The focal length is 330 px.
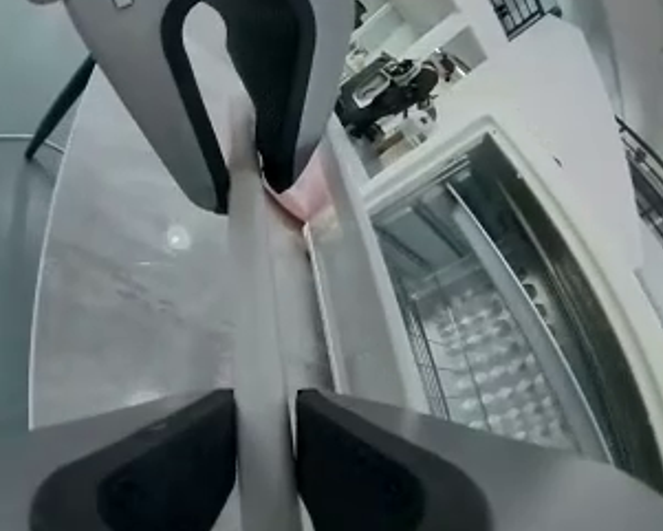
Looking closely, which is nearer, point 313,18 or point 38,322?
point 313,18

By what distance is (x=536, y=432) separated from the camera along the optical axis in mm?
384

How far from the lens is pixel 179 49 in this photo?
8.7 cm

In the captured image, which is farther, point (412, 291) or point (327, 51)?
point (412, 291)

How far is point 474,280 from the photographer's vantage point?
1.652 ft

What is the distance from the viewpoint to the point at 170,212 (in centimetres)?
27.6

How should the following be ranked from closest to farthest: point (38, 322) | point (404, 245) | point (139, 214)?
point (38, 322)
point (139, 214)
point (404, 245)

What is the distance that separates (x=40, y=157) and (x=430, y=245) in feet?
3.995

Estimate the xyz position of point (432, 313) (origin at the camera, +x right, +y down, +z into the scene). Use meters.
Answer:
(0.161, 0.077, 0.530)

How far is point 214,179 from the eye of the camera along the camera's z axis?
4.70 inches

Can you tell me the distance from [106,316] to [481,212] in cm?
38.0

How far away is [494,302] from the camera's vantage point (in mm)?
478

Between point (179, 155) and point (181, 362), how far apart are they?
166 mm

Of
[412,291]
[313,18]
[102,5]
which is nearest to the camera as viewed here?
[102,5]

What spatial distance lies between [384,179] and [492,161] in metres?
0.110

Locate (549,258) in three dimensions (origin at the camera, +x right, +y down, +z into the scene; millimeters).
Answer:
(199, -2, 286)

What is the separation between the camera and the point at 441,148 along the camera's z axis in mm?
313

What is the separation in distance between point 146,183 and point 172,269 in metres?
0.089

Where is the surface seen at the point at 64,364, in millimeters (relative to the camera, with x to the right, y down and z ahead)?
(-146, 61, 149)

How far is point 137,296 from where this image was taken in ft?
0.692

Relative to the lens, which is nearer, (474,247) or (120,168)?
(120,168)

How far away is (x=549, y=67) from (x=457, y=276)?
497.1cm

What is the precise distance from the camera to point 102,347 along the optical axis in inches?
6.81
